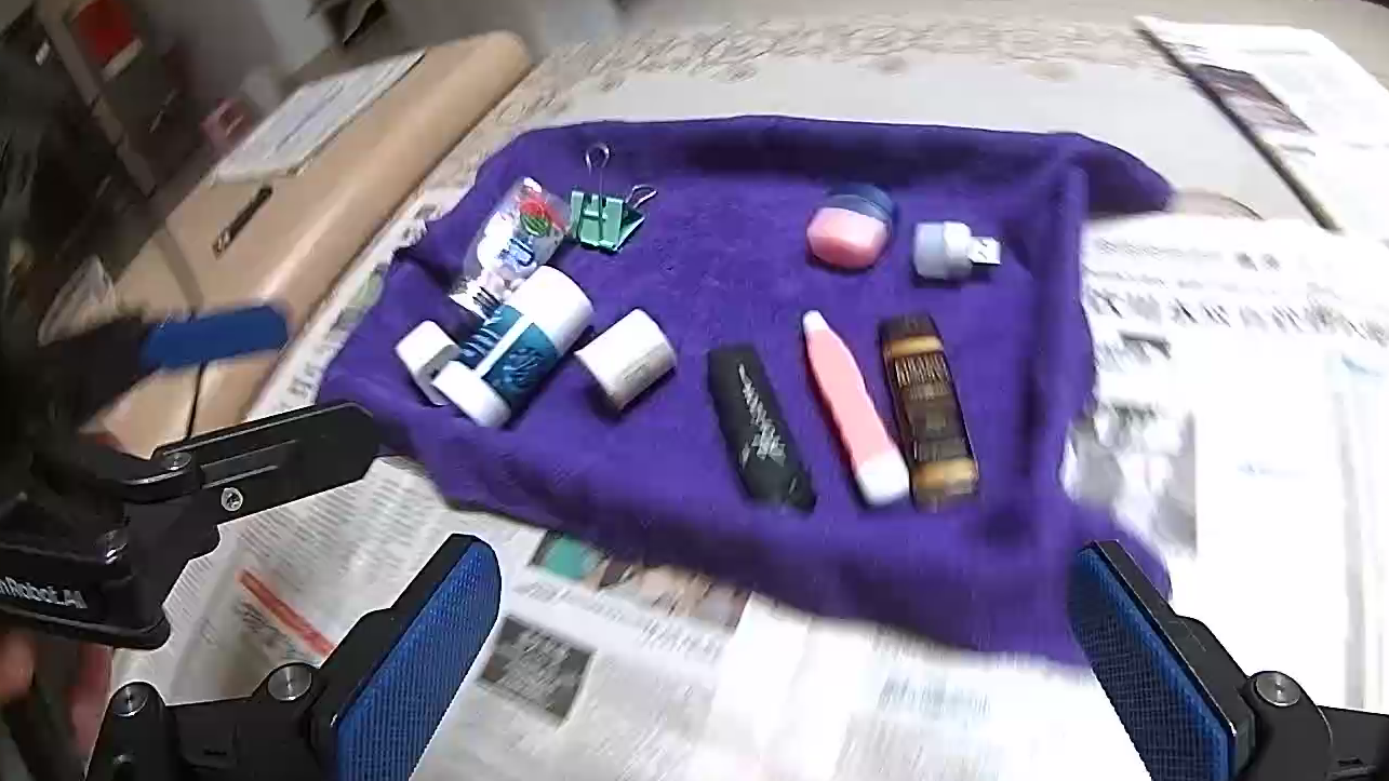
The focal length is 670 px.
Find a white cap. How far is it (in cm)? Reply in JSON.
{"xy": [426, 355], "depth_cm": 28.1}
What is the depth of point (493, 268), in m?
0.31
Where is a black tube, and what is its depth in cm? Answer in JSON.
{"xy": [761, 428], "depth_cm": 23.8}
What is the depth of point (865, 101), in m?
0.40
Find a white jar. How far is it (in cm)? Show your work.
Pixel: (628, 358)
Edges: (594, 385), (663, 333)
Size in pixels = √((663 - 594)² + (385 - 333)²) = 86 px
Real size ≈ 3.4 cm
Distance from the camera = focal length · real size / size in pixels = 670 · 3.4 / 86 = 26.5 cm
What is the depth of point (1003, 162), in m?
0.29
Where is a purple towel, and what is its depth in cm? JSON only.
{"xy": [729, 264], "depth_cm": 31.5}
